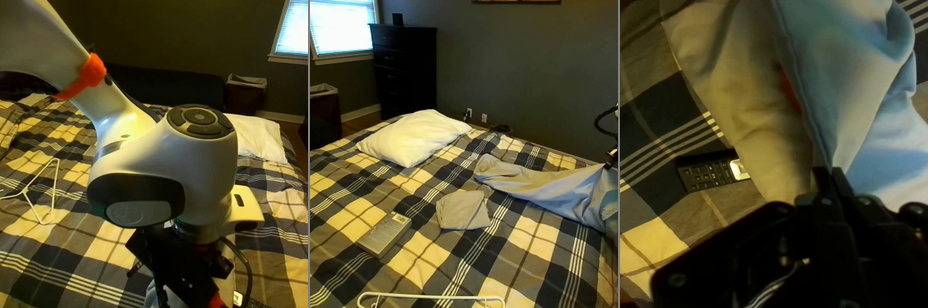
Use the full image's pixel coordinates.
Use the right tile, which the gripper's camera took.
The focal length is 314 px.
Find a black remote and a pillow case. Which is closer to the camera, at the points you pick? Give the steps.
Black remote: at (707, 173), depth ≈ 42.3 cm
Pillow case: at (868, 85), depth ≈ 17.8 cm
Compare the depths: 17.8 < 42.3
Closer to the camera: pillow case
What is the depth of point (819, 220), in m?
0.107
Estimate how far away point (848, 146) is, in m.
0.174
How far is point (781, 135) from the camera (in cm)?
39.1
